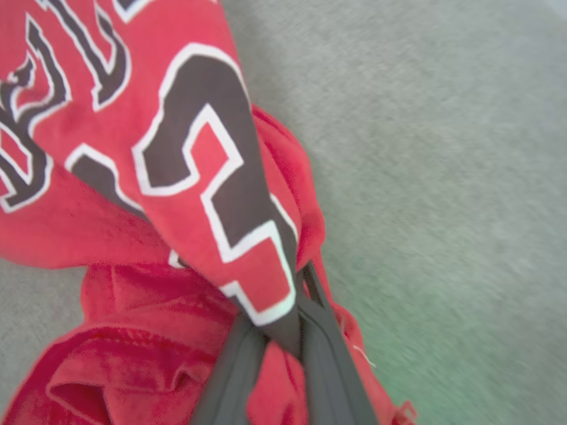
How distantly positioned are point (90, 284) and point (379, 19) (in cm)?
20.4

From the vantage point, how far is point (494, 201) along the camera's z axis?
0.475 ft

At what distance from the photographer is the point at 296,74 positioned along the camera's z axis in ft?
0.506

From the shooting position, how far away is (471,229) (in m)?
0.139

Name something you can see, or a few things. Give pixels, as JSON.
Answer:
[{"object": "garment", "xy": [183, 147]}]

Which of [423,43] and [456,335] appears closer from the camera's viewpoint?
[456,335]

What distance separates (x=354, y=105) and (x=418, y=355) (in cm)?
12.0

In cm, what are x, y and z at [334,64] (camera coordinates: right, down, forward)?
(2.7, -8.0, 15.9)

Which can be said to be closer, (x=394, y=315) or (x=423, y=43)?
(x=394, y=315)

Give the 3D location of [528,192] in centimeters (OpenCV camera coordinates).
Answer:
(12.4, -1.0, 14.9)

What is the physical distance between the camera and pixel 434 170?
0.146 meters

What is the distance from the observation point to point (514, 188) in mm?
149

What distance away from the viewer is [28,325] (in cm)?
12.1

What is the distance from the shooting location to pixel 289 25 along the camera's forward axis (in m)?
0.164

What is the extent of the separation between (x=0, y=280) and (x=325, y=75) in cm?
18.2

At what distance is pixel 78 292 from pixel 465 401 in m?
0.169

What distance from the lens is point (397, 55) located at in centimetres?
16.6
